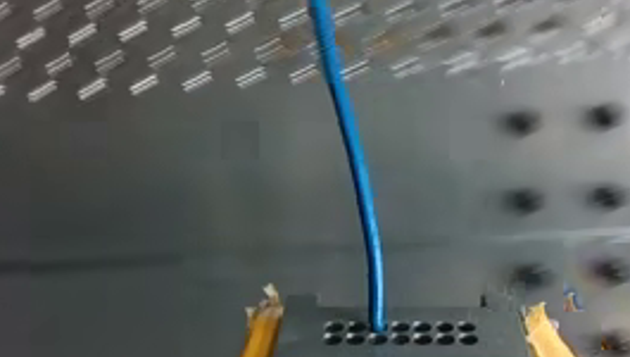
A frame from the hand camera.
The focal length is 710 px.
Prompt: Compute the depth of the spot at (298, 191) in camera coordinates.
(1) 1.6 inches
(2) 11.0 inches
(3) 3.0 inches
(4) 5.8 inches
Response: 2

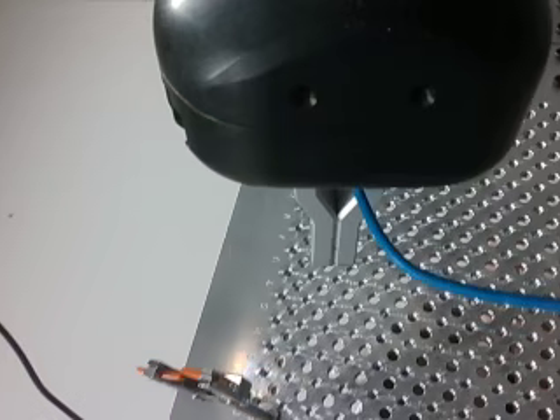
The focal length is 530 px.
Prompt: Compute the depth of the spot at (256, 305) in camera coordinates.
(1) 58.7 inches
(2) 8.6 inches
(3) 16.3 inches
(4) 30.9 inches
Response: 3

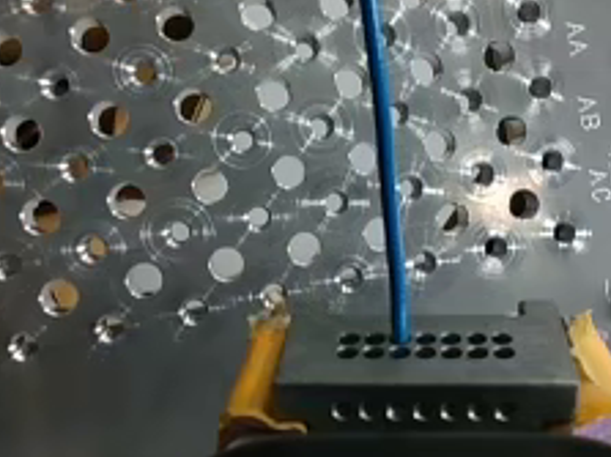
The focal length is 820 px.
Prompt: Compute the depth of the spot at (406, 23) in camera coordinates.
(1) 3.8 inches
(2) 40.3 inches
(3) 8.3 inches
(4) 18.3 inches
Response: 3

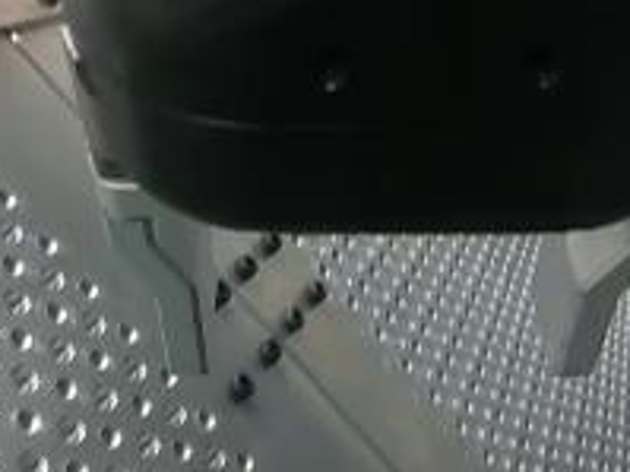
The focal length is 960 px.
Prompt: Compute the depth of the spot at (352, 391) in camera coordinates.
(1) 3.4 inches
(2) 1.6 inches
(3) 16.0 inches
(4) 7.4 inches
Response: 3

